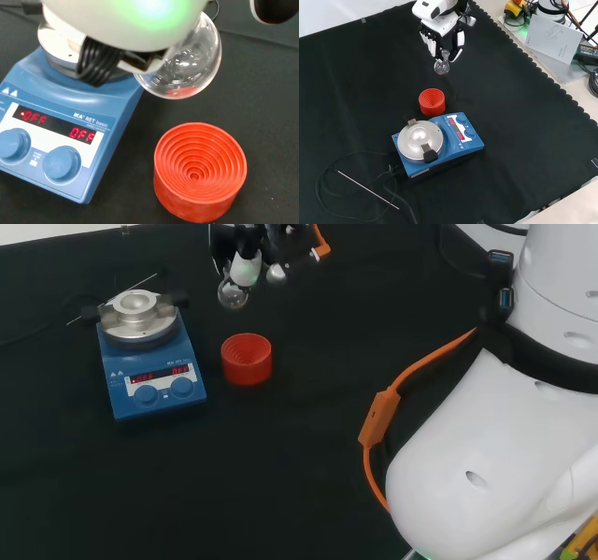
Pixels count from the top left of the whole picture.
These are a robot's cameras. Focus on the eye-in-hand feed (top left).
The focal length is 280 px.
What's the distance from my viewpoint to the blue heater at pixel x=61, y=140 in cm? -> 31.5 cm
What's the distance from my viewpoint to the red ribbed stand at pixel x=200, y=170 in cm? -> 33.4 cm
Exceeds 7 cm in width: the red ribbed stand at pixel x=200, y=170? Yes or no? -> yes
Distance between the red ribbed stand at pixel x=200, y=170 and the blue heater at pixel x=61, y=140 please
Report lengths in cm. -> 16.2 cm
